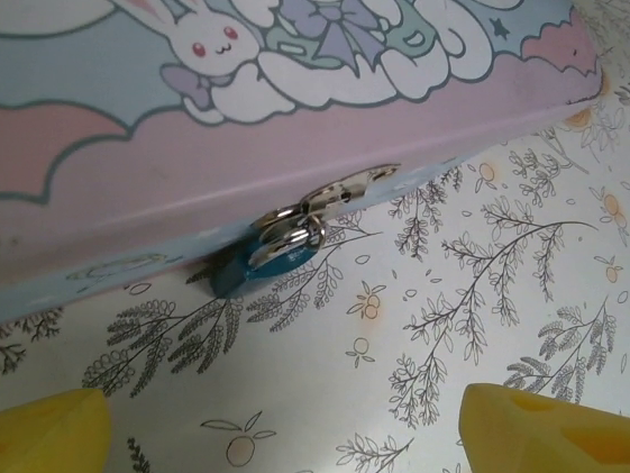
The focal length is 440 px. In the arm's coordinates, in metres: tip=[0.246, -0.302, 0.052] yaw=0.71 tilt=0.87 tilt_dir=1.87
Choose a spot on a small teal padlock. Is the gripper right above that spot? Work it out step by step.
Small teal padlock: at (289, 242)
Going straight down, the gripper lands at: (230, 403)
Gap right in the image ≈ 0.000 m
Gap up in the image ≈ 0.035 m
Image right, in the arm's axes = (cos(yaw), sin(yaw)) = (cos(0.71), sin(0.71)) = (0.758, 0.652)
Image up, in the arm's axes = (-sin(yaw), cos(yaw)) = (-0.652, 0.758)
Move = gap right × image right + gap up × image up = 0.000 × (0.758, 0.652) + 0.035 × (-0.652, 0.758) = (-0.023, 0.027) m
Target = tip + move = (0.246, -0.302) + (-0.023, 0.027) = (0.223, -0.275) m
Length of the move = √((-0.023)² + 0.027²) = 0.035 m
Lined up (within 0.02 m)? 0.035 ≥ 0.02, so no
